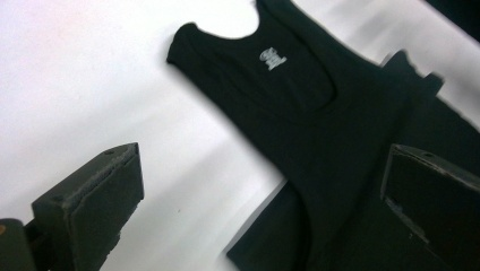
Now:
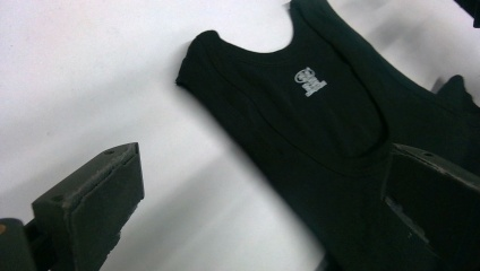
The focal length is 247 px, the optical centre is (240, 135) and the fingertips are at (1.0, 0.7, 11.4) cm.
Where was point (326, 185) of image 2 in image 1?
[284, 132]
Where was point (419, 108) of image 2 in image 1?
[364, 75]
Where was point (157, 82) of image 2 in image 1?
[153, 62]
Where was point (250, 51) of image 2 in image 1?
[223, 37]
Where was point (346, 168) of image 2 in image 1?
[301, 120]
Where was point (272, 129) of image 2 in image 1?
[241, 93]
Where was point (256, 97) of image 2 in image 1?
[228, 71]
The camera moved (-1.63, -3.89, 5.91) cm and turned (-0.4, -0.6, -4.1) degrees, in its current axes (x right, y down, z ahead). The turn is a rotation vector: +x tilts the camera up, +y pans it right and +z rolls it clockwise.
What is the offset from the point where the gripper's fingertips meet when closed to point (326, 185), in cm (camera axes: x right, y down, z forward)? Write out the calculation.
Same point in image 1: (284, 132)
Lens distortion: small
Without the rotation = (284, 132) rotated by (0.4, 0.6, 4.1) degrees = (287, 134)
Shift in y = 134 − 185 = -51 px
Pixels from centre = 134 − 135 = -1 px
Depth = (focal length × move down − pixels from centre × move ahead) ÷ shift = (247 × (-3.89) − (-1) × 5.91) ÷ (-51) = (-960.83 − (-5.91)) ÷ (-51) = -954.92 ÷ (-51) = 18.7 cm
Right of the camera = (x − centre x) × depth ÷ focal length = (326 − 240) × 18.7 ÷ 247 = 6.5 cm
Down from the camera = (y − centre y) × depth ÷ focal length = (185 − 135) × 18.7 ÷ 247 = 3.8 cm
Offset = (right, down, depth) − fingertips = (6.5, 3.8, 18.7) − (1.0, 0.7, 11.4) = (5.5, 3.1, 7.3) cm
If I closed now, would that point be between the fingertips? no
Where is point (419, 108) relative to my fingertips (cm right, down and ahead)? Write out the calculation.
Same point in image 1: (364, 75)
Lens distortion: small
Without the rotation = (364, 75) rotated by (0.4, 0.6, 4.1) degrees = (372, 82)
Shift in x = 372 − 419 = -47 px
Pixels from centre = 372 − 240 = 132 px
Depth = (focal length × move right − pixels from centre × move ahead) ÷ shift = (247 × (-1.63) − 132 × 5.91) ÷ (-47) = (-402.61 − 780.12) ÷ (-47) = -1182.73 ÷ (-47) = 25.2 cm
Right of the camera ≈ 18.6 cm
Down from the camera ≈ -2.8 cm
Offset = (right, down, depth) − fingertips = (18.6, -2.8, 25.2) − (1.0, 0.7, 11.4) = (17.6, -3.5, 13.8) cm
If I closed now, would that point be between the fingertips? no
